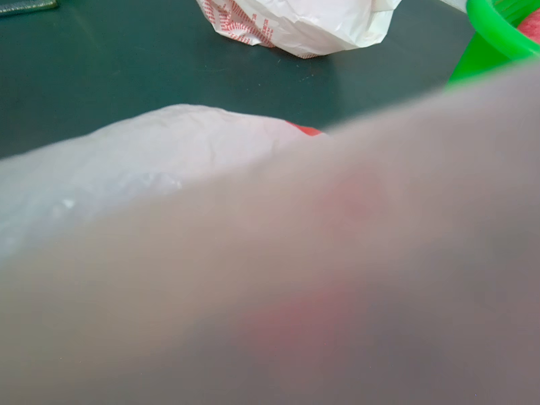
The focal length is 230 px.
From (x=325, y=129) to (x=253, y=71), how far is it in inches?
4.21

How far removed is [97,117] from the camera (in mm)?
204

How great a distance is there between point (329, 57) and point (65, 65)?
0.299 meters

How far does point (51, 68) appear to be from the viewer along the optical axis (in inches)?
8.76

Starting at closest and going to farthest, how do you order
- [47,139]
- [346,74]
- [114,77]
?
[47,139]
[114,77]
[346,74]

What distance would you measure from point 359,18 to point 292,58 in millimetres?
82

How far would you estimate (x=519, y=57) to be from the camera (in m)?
0.175

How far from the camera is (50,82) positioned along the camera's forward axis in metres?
0.214

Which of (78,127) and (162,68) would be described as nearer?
(78,127)

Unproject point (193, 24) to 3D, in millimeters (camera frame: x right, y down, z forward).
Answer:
(-98, -213, 285)

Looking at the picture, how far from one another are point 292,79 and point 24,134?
0.862 feet

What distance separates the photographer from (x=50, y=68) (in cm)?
22.2

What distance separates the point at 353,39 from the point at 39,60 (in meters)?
0.328

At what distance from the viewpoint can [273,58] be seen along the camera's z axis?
27.6 cm

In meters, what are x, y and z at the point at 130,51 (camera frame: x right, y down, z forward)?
(-0.159, -0.159, 0.248)

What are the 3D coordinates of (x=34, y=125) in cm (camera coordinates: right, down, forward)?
(-21.0, -6.4, 19.2)

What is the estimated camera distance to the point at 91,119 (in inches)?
7.95

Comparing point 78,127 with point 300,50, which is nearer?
point 78,127

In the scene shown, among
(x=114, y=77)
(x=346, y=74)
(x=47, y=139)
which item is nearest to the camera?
(x=47, y=139)

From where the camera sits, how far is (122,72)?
0.233m

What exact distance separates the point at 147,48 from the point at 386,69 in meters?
0.294

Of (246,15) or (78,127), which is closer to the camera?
(78,127)

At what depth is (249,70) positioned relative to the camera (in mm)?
260
